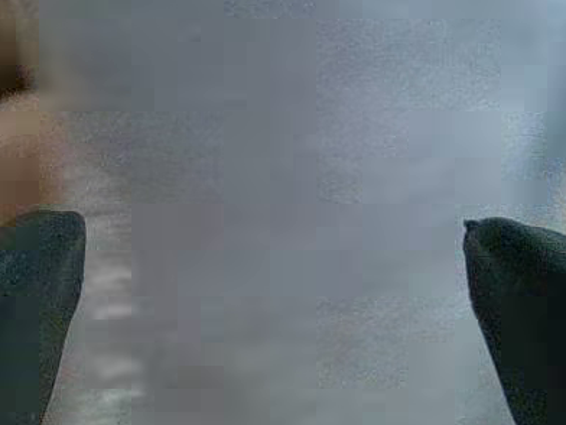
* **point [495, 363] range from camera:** 9.9 cm
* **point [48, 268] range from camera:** 8.2 cm
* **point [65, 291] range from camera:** 9.3 cm
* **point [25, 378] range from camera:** 7.4 cm
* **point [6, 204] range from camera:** 40.7 cm
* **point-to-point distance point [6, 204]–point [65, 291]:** 35.5 cm
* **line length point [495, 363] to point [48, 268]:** 7.2 cm
